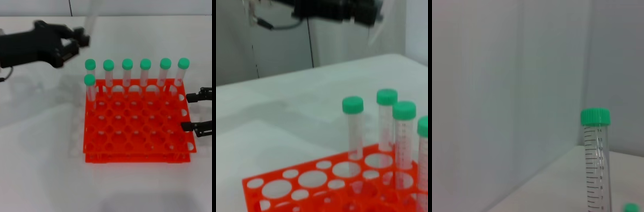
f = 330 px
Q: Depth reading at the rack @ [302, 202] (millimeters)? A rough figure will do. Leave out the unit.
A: 294
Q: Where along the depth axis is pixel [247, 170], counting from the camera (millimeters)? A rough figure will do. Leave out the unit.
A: 458
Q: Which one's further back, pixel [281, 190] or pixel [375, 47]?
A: pixel [375, 47]
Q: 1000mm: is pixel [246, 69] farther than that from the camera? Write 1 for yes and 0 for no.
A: 1
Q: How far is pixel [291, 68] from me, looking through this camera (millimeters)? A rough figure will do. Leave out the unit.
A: 2191
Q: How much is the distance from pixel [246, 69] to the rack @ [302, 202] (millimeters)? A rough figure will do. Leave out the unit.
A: 1915
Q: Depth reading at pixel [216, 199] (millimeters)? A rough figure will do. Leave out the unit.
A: 406
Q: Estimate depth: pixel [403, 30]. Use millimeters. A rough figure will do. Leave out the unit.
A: 1083
